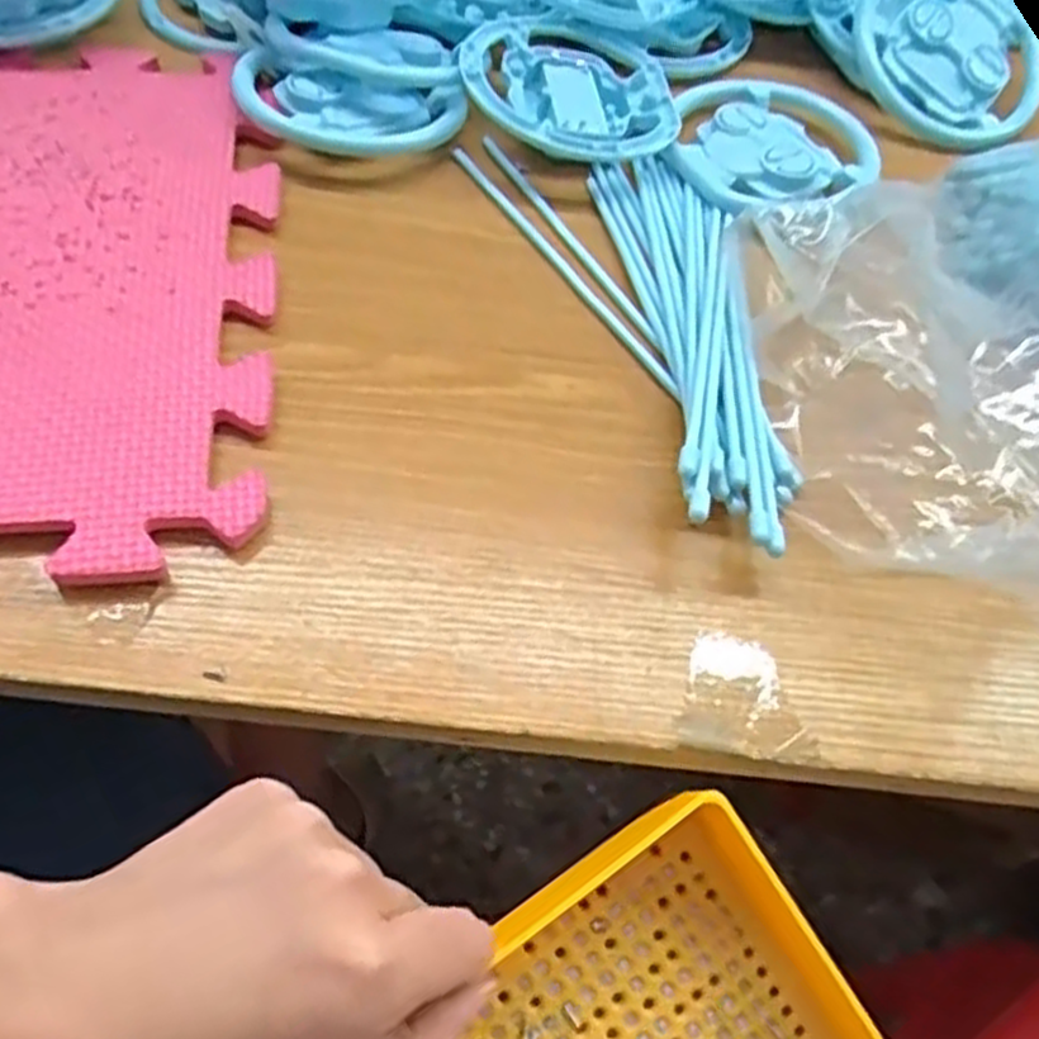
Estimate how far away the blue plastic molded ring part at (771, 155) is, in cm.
44.8
